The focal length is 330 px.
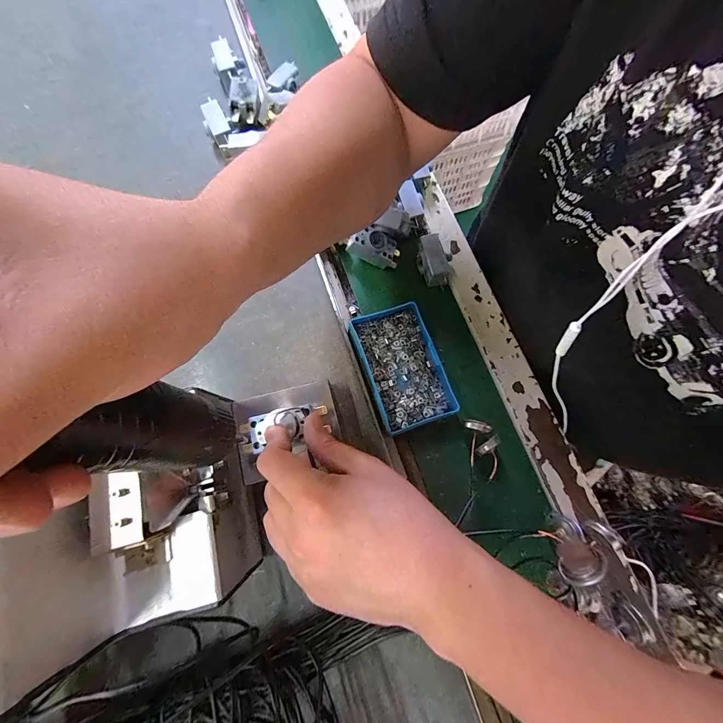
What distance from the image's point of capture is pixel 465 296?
348mm

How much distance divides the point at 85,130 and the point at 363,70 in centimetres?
35.3

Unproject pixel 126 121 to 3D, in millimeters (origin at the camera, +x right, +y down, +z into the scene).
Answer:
(-268, -274, 373)

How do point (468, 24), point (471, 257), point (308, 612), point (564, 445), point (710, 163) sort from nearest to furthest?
point (710, 163), point (468, 24), point (308, 612), point (564, 445), point (471, 257)

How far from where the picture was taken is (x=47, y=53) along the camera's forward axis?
0.388 meters

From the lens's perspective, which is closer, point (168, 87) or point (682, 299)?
point (682, 299)

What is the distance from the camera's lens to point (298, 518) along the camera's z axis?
0.172m

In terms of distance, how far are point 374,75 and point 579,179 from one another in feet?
0.482

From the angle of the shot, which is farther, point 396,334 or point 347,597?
point 396,334

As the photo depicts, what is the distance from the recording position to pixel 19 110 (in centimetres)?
36.7

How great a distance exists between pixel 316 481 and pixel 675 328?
22.5 centimetres

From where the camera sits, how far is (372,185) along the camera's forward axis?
0.689 ft

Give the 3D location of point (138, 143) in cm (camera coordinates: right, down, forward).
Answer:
(-25.1, -24.5, 36.7)

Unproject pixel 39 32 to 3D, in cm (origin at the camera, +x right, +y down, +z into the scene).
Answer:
(-38.8, -39.6, 39.3)

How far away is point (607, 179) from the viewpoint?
20.0 cm

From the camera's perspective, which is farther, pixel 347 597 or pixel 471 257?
pixel 471 257

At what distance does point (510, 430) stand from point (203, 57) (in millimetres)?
544

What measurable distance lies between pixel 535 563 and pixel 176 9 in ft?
2.312

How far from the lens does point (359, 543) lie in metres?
0.163

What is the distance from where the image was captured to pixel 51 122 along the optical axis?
0.365m

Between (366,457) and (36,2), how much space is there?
0.676m

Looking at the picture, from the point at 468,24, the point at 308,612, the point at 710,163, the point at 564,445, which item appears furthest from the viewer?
the point at 564,445

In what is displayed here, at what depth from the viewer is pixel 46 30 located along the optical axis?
15.54 inches
